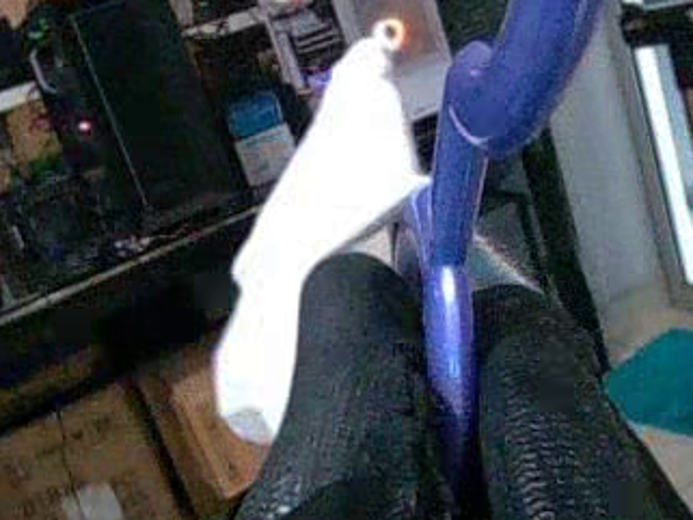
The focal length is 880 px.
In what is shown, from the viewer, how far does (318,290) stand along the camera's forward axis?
8.8cm

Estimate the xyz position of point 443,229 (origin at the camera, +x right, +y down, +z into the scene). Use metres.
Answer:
(0.008, -0.003, 0.074)

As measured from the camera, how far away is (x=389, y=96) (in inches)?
5.95

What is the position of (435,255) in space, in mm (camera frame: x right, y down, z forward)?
(8, 0, 76)

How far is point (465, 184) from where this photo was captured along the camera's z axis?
7.0 cm

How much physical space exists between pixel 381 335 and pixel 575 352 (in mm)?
17

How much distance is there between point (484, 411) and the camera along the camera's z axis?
0.070 m

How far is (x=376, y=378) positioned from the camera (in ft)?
0.234

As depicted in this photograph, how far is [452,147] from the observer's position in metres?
0.069

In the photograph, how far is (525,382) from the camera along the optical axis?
71 millimetres

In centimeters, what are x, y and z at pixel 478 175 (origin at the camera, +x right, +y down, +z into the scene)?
(1.1, -0.7, 7.0)

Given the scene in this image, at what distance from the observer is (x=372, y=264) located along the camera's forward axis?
0.092 m

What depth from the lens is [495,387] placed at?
0.072 metres
